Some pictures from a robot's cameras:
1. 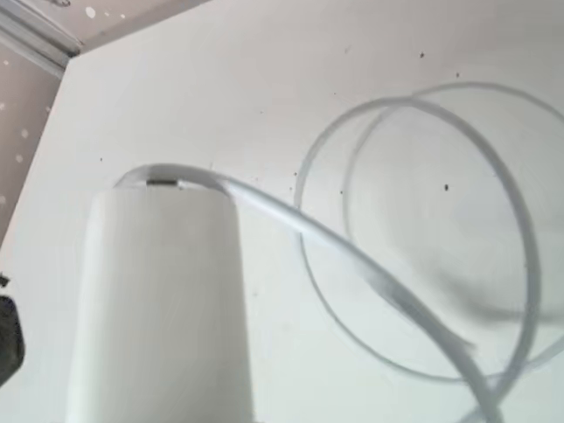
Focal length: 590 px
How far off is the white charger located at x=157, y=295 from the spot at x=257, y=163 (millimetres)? Roughly 295 millimetres
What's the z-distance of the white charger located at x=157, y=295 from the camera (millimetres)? Roughly 83 millimetres
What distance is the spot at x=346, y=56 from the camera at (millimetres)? Roughly 358 millimetres
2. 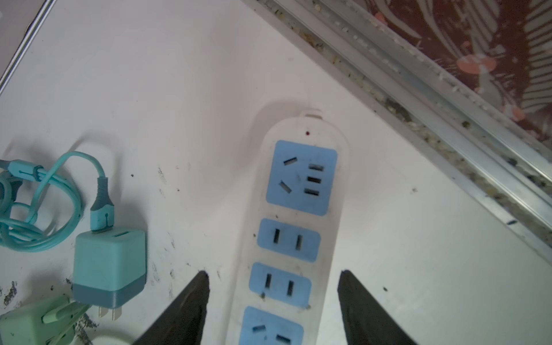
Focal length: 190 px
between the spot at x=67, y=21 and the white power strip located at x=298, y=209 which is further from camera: The spot at x=67, y=21
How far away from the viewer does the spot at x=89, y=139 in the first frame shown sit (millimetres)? Roughly 533 millimetres
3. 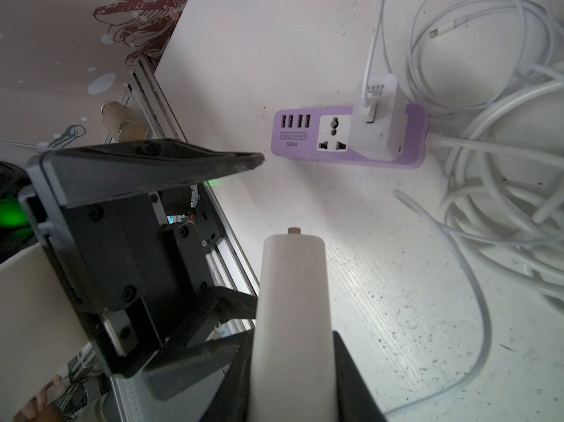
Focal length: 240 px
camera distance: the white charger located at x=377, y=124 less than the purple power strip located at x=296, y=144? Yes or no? Yes
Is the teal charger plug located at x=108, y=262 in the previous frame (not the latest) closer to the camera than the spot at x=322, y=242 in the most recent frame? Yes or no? No
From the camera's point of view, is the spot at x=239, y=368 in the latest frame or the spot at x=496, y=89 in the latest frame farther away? The spot at x=496, y=89 in the latest frame
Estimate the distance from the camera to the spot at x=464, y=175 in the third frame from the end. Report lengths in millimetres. Roughly 287 millimetres
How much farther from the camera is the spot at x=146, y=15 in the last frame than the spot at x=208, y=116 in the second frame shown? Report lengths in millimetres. 307 millimetres
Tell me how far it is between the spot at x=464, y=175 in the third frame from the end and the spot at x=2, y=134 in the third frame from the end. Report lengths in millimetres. Roughly 539 millimetres
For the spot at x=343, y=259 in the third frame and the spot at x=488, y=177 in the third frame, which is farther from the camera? The spot at x=343, y=259 in the third frame
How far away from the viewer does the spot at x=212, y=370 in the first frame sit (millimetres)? Roughly 81 millimetres
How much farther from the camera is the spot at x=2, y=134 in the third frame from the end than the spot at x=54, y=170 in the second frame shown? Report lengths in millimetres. 473 millimetres
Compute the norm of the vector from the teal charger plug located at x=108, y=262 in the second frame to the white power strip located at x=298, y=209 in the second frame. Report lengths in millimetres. Roughly 137 millimetres
